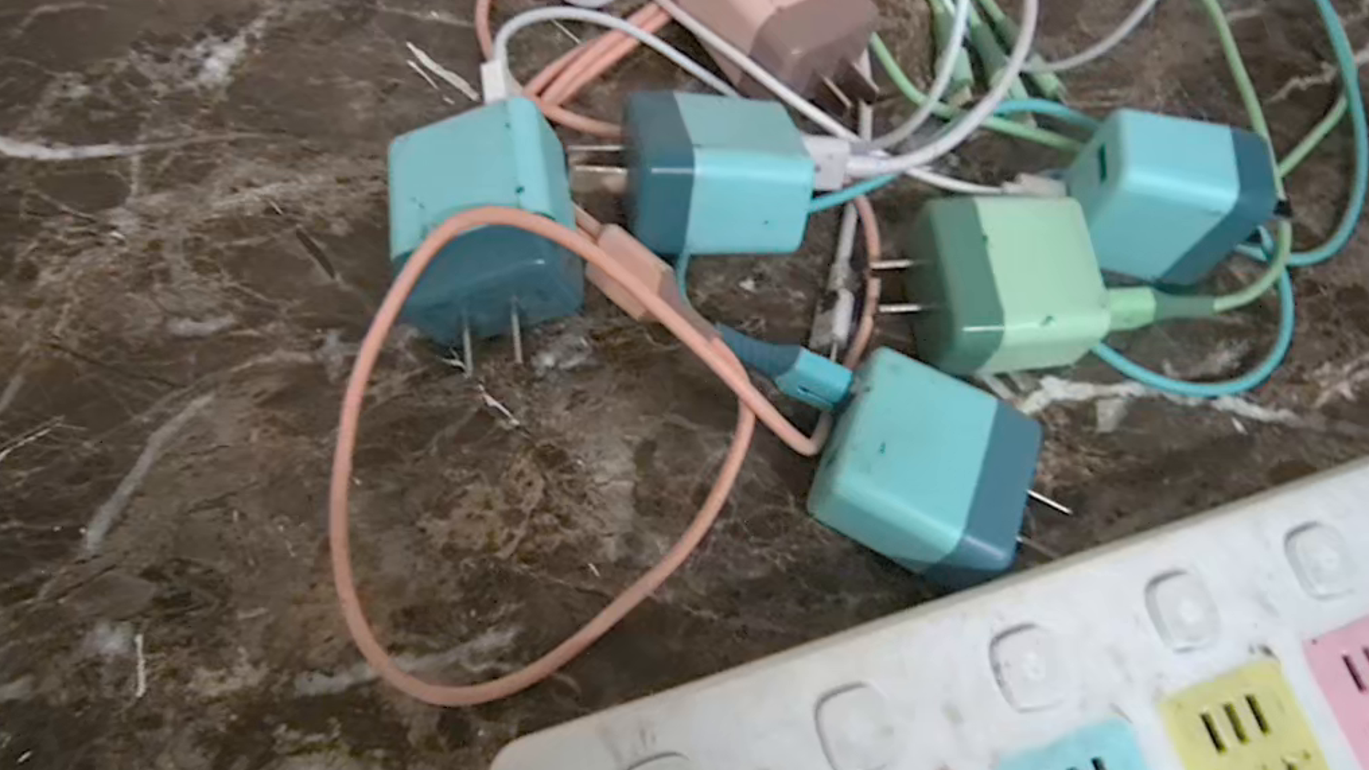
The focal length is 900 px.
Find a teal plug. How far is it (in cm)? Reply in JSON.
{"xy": [929, 459], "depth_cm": 21.0}
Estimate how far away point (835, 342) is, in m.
0.24
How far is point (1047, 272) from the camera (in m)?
0.24
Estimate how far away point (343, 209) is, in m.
0.24
